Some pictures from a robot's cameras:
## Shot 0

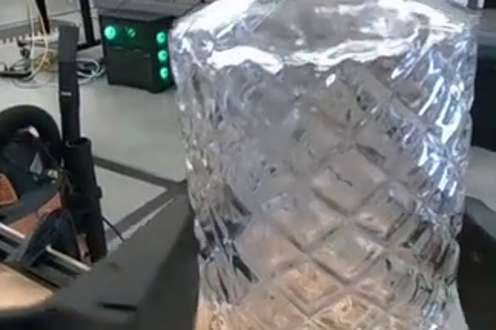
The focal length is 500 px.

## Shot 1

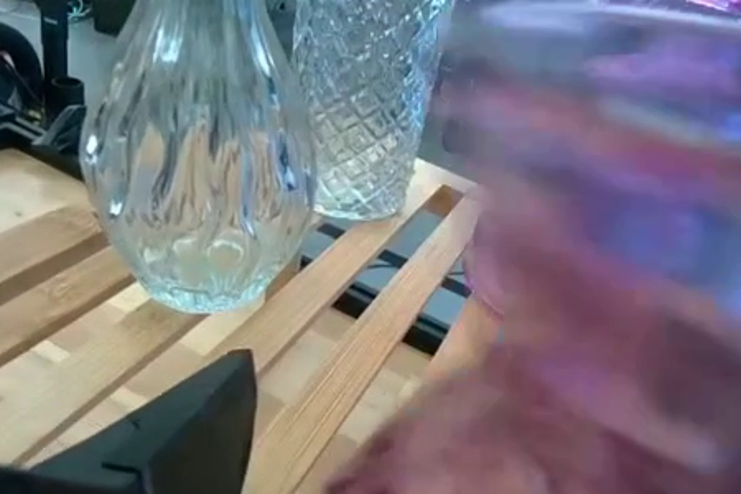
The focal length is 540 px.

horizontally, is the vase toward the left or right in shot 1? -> Left
